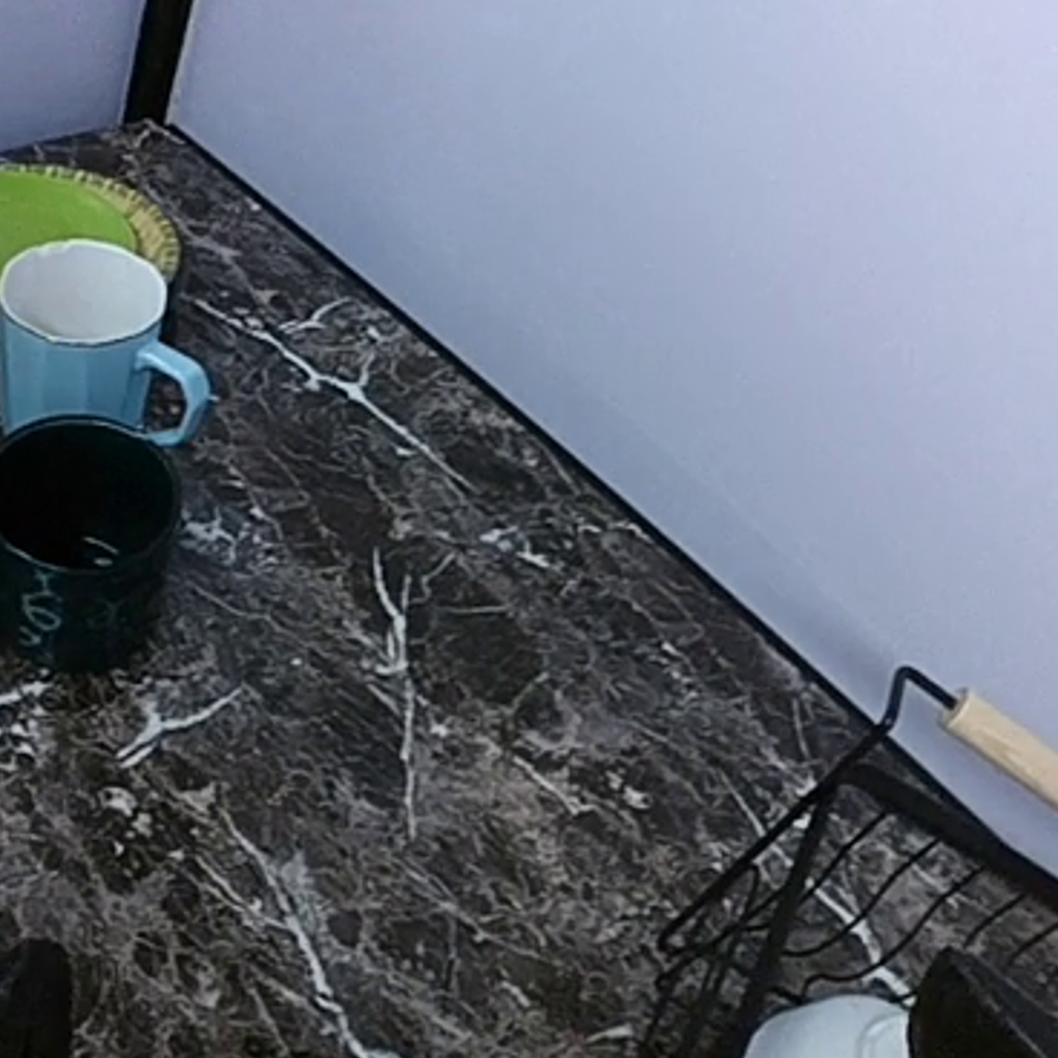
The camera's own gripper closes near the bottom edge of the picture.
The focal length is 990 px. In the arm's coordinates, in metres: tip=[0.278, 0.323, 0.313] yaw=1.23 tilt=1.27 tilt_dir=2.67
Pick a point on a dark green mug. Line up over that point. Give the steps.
Dark green mug: at (73, 530)
Spot straight below the gripper: below the picture
Offset right in the picture ≈ -0.110 m
Offset up in the picture ≈ 0.289 m
Picture right, in the arm's axes = (cos(yaw), sin(yaw)) = (cos(1.23), sin(1.23)) = (0.334, 0.942)
Picture up, in the arm's axes = (-sin(yaw), cos(yaw)) = (-0.942, 0.334)
Move = offset right · picture right + offset up · picture up = -0.110 · (0.334, 0.942) + 0.289 · (-0.942, 0.334) = (-0.309, -0.007) m
New position = tip + move = (0.278, 0.323) + (-0.309, -0.007) = (-0.031, 0.316) m
Length of the move = √((-0.309)² + (-0.007)²) = 0.309 m
Lined up before the move (within 0.02 m)? 0.309 ≥ 0.02, so no
